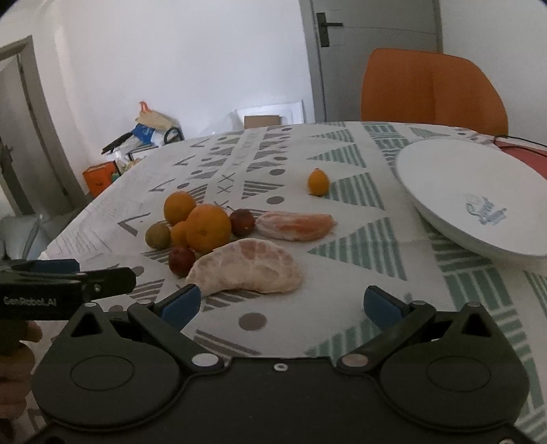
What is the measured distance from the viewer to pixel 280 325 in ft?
0.515

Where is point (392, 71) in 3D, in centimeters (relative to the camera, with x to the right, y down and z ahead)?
(30.4, -42.3, 55.6)

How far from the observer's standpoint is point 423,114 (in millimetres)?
595

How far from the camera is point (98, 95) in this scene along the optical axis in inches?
62.79

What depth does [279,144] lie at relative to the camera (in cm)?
39.0

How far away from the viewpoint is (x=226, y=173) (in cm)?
32.0

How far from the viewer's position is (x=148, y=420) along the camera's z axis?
3.3 cm

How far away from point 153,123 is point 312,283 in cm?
188.6

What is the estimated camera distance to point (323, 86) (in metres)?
1.430

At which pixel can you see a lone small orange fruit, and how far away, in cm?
(318, 182), 25.9 cm

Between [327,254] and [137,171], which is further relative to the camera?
[137,171]

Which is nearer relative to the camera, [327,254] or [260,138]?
[327,254]

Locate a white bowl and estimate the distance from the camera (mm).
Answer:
(479,202), 212 mm

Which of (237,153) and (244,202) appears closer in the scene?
(244,202)

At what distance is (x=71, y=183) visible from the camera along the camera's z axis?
6.470 feet

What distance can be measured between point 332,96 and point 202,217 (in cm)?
155.0

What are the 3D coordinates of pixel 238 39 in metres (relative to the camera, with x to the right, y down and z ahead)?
(-0.273, -1.198, 1.301)

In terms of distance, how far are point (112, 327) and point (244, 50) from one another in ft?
5.719

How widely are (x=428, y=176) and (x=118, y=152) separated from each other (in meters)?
2.087
